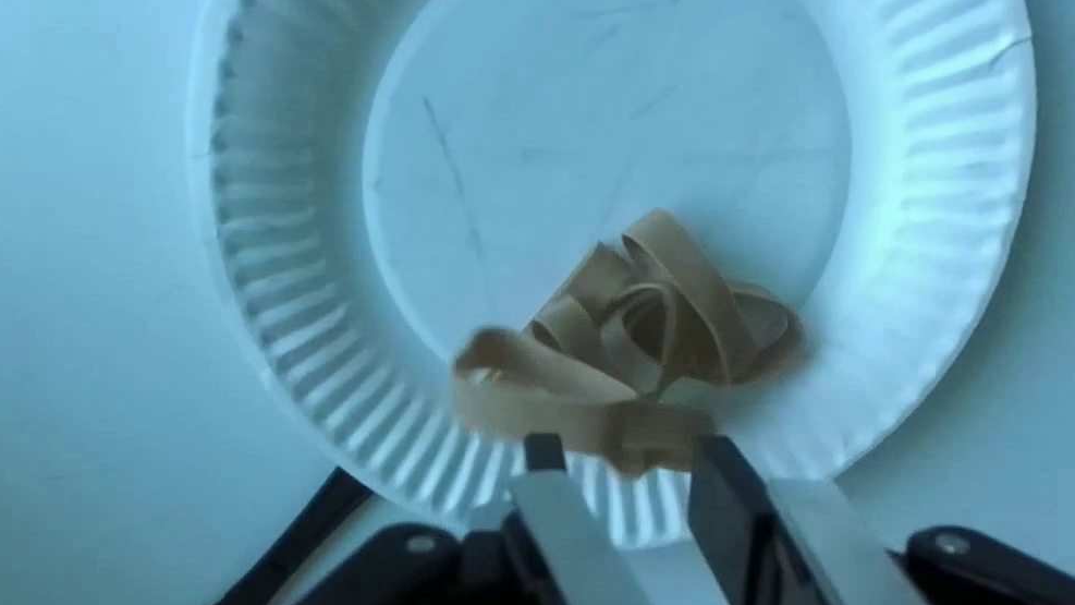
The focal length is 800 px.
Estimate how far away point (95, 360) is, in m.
0.250
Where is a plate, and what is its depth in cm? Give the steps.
Location: (446, 125)
Edge pixels: (212, 251), (1008, 251)
Span in pixels = 1008 − 212 = 796 px
Physical span ≈ 21.8 cm
Depth = focal length × physical span ÷ span in pixels = 800 × 21.8 ÷ 796 = 21.9 cm
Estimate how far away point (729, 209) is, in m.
0.230
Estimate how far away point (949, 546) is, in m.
0.121
